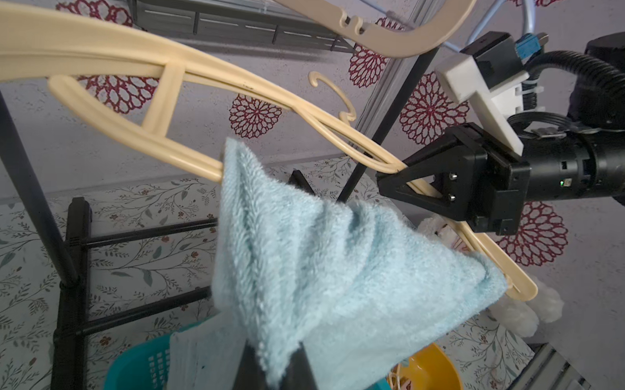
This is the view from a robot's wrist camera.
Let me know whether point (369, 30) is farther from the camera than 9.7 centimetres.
yep
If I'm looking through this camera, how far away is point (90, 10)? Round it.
40 centimetres
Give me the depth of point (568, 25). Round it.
61 centimetres
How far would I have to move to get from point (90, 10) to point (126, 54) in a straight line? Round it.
47 centimetres
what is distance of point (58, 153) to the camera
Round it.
53 centimetres
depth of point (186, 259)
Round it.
53 centimetres
